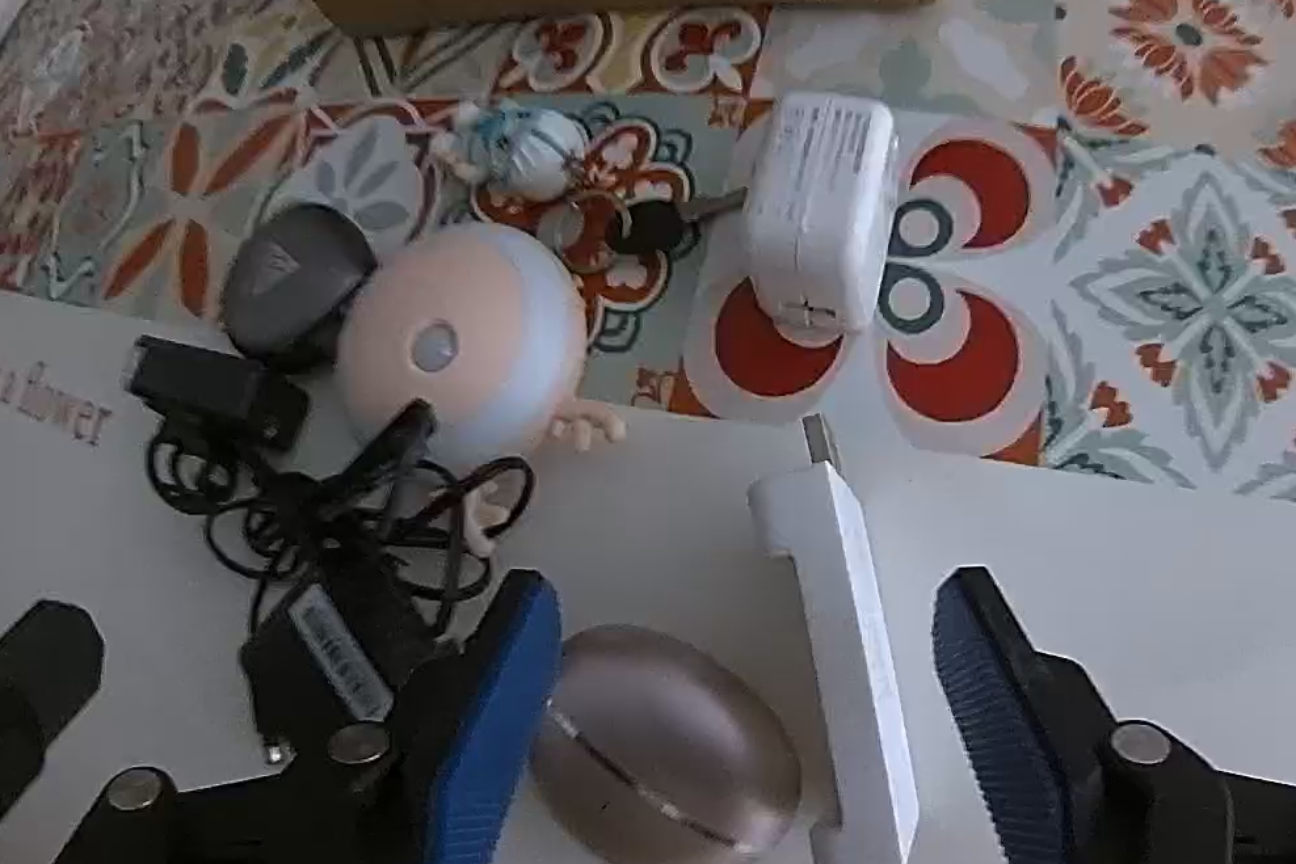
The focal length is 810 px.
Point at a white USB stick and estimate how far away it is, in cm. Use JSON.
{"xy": [850, 660], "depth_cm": 13.2}
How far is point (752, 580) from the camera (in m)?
0.186
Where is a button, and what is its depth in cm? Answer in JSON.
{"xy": [432, 349], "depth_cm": 18.4}
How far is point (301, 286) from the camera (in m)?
0.209
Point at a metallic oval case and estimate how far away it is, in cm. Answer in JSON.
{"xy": [667, 771], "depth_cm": 14.7}
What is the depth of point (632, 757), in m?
0.149
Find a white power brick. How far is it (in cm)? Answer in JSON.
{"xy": [817, 213], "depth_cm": 16.4}
